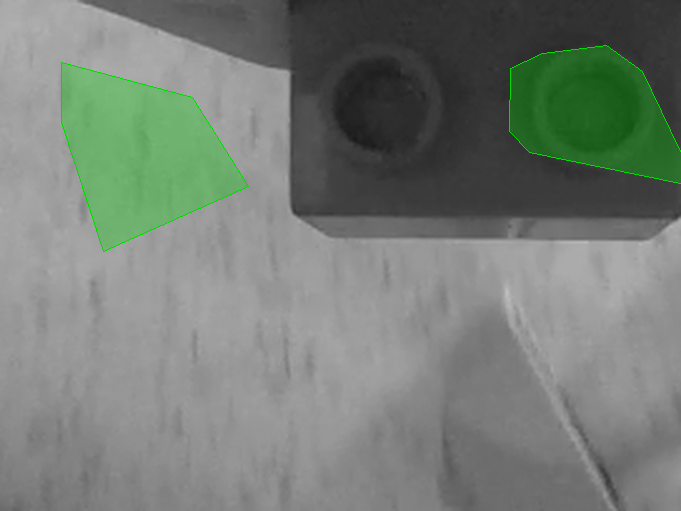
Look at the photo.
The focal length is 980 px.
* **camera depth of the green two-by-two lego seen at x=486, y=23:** 80 mm.
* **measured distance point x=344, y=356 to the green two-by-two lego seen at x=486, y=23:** 108 mm.
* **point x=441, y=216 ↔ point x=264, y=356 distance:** 107 mm.
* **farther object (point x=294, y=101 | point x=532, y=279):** Point x=532, y=279.
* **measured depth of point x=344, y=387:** 181 mm.
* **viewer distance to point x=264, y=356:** 183 mm.
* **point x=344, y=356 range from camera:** 180 mm.
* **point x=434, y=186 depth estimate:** 80 mm.
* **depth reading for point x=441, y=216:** 80 mm.
